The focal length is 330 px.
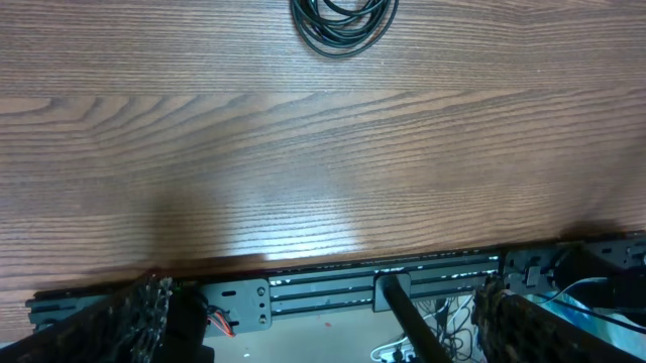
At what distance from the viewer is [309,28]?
1.083 feet

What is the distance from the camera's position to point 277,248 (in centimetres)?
39.1

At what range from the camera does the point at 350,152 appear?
376 millimetres

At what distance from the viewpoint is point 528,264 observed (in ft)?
1.419

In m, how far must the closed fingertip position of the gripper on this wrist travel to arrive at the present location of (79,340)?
0.057

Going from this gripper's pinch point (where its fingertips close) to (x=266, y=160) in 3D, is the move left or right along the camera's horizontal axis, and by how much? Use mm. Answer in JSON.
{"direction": "left", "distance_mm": 62}

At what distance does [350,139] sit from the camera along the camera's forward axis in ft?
1.218

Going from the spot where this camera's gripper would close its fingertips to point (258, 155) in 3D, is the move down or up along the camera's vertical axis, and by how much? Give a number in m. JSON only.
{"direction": "up", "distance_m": 0.062}

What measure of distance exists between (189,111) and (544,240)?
490 mm

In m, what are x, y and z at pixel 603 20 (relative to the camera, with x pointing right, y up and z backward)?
(0.331, 0.191, -0.385)

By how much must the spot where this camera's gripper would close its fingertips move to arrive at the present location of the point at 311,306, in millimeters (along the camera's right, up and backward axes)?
(-14, -117, -303)

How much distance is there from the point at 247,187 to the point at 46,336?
306mm

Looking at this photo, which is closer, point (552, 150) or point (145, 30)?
point (145, 30)

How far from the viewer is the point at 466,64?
37.1 centimetres

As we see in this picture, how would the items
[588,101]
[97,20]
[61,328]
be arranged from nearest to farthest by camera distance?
1. [61,328]
2. [97,20]
3. [588,101]

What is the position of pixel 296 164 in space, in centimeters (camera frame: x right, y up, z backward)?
(-3.1, 1.9, -36.8)

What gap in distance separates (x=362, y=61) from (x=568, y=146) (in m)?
0.300

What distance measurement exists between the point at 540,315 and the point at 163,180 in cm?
35.3

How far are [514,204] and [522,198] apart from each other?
0.013 meters

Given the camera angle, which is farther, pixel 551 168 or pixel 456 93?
pixel 551 168

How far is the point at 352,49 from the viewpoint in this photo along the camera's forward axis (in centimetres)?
34.5

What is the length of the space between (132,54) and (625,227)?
2.219 feet

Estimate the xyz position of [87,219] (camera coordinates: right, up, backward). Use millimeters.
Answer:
(-251, -40, -344)

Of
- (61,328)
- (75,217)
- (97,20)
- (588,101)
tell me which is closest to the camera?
(61,328)

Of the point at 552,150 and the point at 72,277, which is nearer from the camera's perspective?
the point at 72,277

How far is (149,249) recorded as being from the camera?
365 mm

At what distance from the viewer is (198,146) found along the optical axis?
0.344m
